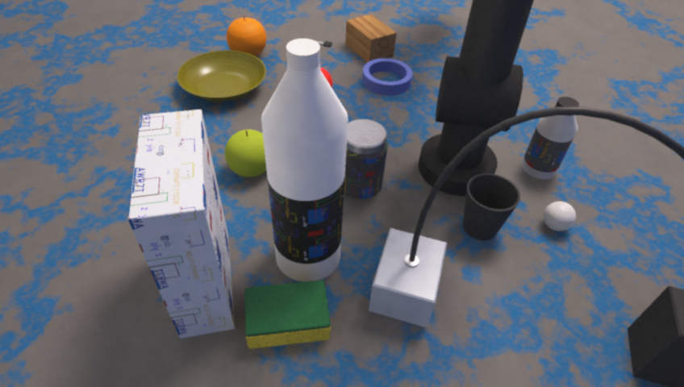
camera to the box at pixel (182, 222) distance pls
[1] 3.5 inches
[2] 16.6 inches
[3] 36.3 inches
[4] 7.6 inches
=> [2] 16.6 inches
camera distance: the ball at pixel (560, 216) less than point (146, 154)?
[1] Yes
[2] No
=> [2] No
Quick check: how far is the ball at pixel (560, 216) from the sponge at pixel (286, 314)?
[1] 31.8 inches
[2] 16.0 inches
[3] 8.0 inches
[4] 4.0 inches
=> [2] 16.0 inches
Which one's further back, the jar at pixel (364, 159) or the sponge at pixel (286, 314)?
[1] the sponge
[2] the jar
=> [2] the jar
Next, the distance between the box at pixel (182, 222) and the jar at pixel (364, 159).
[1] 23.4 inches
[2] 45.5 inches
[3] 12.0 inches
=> [3] 12.0 inches
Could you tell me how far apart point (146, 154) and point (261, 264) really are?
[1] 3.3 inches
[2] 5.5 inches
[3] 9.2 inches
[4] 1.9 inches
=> [3] 9.2 inches
